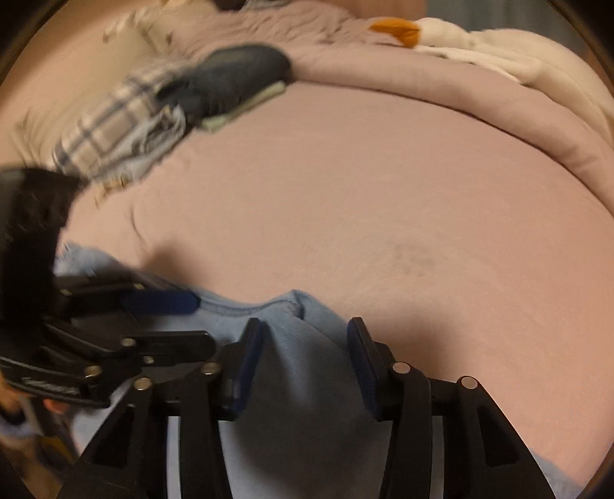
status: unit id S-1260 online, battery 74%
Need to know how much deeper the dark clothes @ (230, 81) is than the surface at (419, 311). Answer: 16.3 centimeters
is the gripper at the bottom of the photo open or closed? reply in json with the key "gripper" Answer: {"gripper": "open"}
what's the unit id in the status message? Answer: the unit id is S-1260.
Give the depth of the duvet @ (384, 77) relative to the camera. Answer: 28.8 centimeters
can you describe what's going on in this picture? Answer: a black gripper is reaching over a piece of blue fabric, with another black gripper-like part coming in from the left. some folded clothes are piled toward the upper left, and something white with an orange part sits at the upper right.
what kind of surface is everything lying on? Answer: it's all on what looks like a bed with pink covers.
